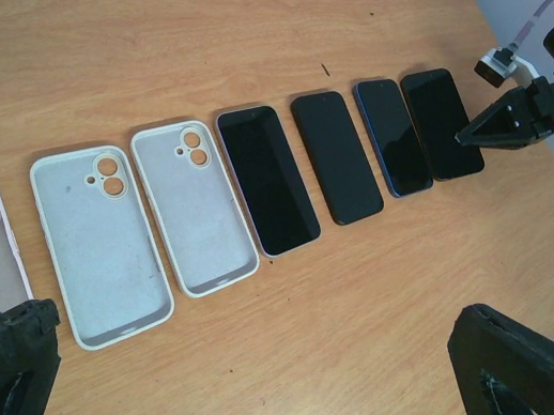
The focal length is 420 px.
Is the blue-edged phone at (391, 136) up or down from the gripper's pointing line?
Move down.
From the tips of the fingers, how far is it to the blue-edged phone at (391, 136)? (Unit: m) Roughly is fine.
Looks like 0.45 m.
